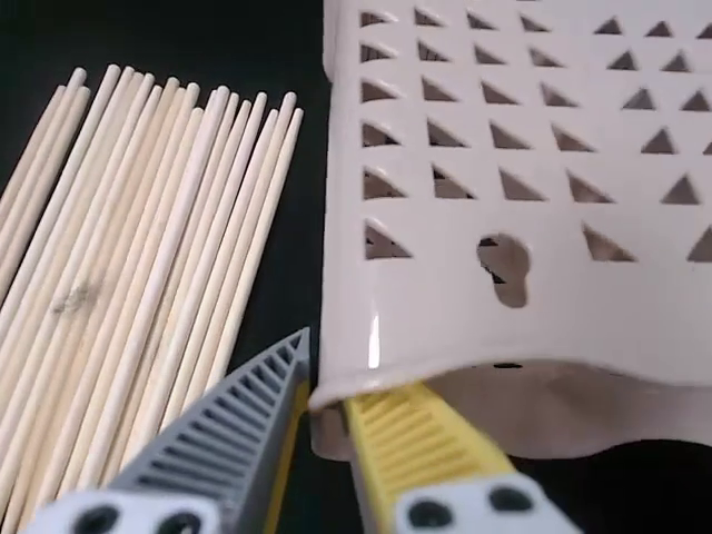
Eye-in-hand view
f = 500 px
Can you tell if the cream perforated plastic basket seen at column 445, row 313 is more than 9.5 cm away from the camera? Yep
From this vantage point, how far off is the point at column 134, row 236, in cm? 20.9 cm
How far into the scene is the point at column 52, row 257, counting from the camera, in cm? 20.6 cm
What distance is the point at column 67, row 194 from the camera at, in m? 0.219 m
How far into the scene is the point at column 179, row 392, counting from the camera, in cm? 17.9 cm
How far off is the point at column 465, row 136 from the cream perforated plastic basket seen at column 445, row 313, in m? 0.060 m
